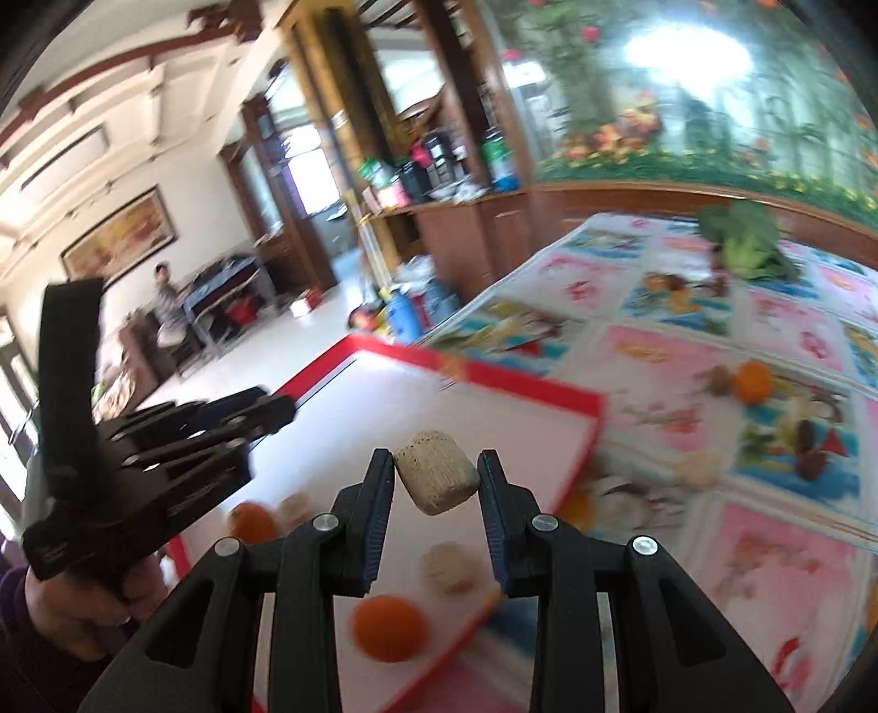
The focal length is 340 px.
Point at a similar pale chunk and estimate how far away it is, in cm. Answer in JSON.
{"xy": [437, 474], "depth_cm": 10.7}
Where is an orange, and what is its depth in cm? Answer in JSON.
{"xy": [388, 627], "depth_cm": 10.6}
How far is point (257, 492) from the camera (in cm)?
22.7
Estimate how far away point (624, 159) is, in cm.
93.1
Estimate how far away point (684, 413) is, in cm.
18.6
